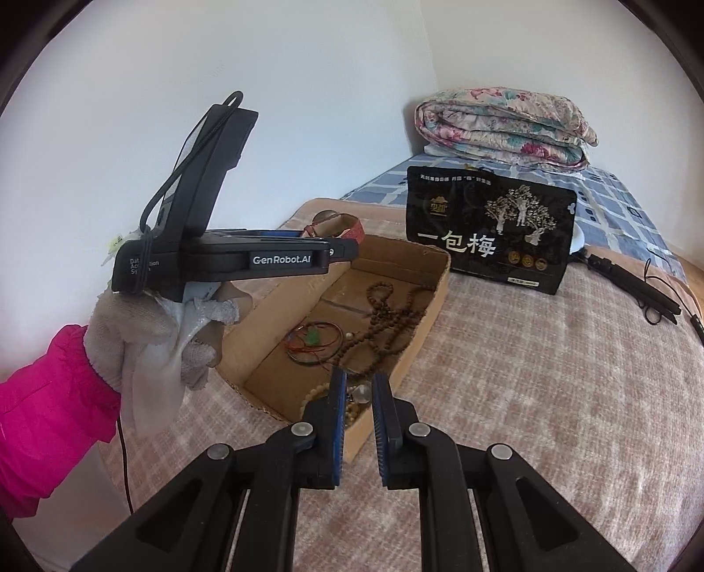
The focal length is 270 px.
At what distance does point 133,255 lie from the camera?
0.10m

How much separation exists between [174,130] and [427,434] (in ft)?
1.80

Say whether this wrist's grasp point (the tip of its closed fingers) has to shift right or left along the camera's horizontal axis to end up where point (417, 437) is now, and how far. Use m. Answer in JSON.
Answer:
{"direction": "right", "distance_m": 0.017}

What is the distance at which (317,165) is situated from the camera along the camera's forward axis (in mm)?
646

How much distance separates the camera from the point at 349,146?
2.348 feet

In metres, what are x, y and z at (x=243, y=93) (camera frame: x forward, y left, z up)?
(0.396, 0.229, 0.440)

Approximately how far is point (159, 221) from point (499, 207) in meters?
0.35

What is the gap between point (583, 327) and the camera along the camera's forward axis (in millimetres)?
255

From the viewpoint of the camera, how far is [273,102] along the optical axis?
0.46 meters

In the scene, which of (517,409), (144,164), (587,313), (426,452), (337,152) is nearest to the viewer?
(426,452)

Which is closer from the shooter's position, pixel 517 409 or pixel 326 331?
pixel 517 409

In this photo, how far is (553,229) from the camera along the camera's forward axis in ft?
0.87

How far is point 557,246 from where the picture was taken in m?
0.27

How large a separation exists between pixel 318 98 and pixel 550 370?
2.495 feet

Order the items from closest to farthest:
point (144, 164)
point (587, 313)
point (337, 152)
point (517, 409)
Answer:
1. point (517, 409)
2. point (587, 313)
3. point (144, 164)
4. point (337, 152)

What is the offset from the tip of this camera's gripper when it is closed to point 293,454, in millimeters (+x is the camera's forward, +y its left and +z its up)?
(-66, 17, -3)

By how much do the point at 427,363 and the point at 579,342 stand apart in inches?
7.87

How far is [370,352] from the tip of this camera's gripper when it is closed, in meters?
0.17

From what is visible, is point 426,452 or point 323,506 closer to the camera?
point 426,452

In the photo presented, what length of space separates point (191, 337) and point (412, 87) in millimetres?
1291

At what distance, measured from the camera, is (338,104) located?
61.6cm

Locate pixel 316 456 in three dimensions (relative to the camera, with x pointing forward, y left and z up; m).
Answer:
(0.066, 0.011, -0.042)

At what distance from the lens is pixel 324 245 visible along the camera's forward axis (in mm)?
154

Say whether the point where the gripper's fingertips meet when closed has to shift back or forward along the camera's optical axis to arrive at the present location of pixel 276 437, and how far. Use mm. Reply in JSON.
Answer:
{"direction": "back", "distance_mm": 60}

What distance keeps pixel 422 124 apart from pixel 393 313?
0.95 meters

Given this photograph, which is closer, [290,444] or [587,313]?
[290,444]

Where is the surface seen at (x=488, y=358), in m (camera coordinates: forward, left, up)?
(0.264, -0.144, -0.057)
